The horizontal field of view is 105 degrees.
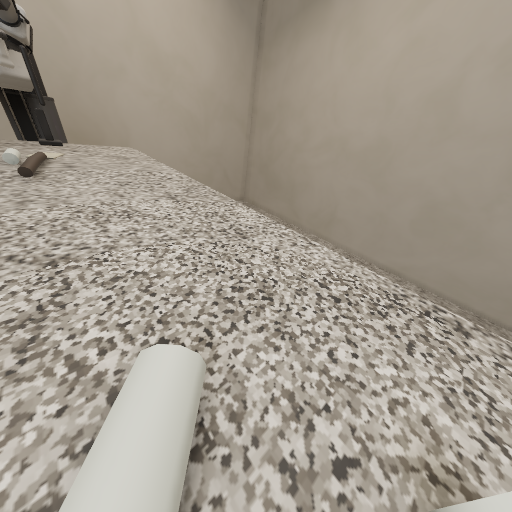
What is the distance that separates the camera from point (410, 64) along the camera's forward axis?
1.336 metres

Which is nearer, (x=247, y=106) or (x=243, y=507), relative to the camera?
(x=243, y=507)

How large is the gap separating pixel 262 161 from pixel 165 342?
2767 mm

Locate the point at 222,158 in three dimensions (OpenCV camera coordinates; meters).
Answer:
(-0.434, -1.263, 2.508)

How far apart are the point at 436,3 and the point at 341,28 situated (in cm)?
63.3

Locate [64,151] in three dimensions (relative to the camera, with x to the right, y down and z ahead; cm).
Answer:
(-62.2, -33.9, 62.9)

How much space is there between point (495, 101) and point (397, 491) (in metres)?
1.961

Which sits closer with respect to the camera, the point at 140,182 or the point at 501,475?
the point at 501,475

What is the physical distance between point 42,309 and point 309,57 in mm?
2594

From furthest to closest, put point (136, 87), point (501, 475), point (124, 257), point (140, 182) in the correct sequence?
point (136, 87)
point (140, 182)
point (124, 257)
point (501, 475)

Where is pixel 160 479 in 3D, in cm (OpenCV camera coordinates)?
(-3.1, 7.2, 6.2)

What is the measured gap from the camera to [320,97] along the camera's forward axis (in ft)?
5.978

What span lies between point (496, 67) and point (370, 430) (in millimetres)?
1999

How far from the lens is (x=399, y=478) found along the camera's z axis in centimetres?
9.1

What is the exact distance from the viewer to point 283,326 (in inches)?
6.16

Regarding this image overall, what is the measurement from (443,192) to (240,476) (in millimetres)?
1950

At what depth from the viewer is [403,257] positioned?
167.1 cm

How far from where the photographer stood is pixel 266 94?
2247 mm

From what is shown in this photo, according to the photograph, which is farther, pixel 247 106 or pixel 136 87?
pixel 247 106

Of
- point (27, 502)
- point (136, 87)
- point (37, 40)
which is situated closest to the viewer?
point (27, 502)

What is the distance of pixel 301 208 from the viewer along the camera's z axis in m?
2.309

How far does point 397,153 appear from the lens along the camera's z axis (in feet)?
4.969

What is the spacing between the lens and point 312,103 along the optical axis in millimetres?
1891
